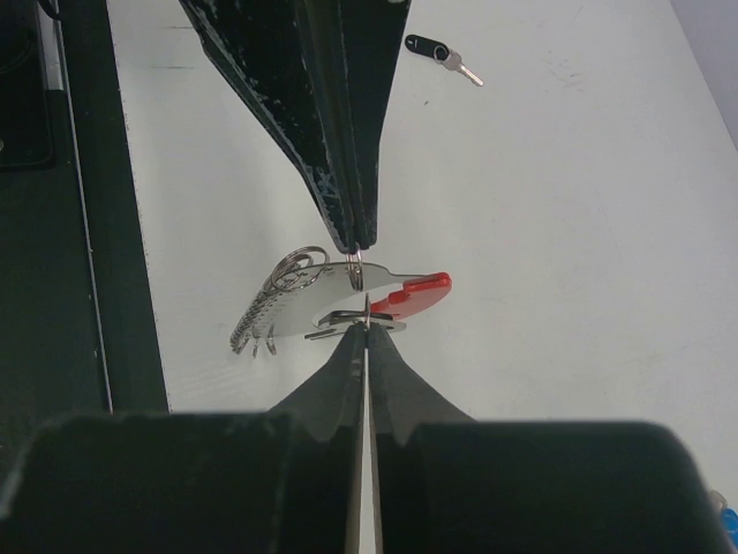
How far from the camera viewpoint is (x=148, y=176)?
0.343 metres

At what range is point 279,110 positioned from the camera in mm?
97

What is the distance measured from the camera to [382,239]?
388 millimetres

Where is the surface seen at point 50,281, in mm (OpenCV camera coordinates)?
(-218, -1, 303)

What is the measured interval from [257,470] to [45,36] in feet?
1.454

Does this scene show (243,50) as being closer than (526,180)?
Yes

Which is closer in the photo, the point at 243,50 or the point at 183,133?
the point at 243,50

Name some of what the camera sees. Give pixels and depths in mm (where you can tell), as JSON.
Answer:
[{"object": "black key", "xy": [436, 51], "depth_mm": 456}, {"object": "red plastic segment", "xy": [418, 291]}]

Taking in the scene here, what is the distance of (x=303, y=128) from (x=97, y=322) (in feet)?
0.900

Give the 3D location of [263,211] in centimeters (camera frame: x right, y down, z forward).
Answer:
(-8.6, -5.7, 36.3)

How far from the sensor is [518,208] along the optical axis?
0.442 metres

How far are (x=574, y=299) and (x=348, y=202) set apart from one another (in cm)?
37.1

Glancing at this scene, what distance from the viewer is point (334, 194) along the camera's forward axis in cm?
12.1

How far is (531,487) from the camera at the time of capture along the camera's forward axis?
30mm

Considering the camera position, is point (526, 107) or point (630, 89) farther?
point (630, 89)

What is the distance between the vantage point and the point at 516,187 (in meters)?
0.447

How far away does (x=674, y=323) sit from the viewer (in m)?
0.464

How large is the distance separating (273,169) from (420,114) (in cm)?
15.8
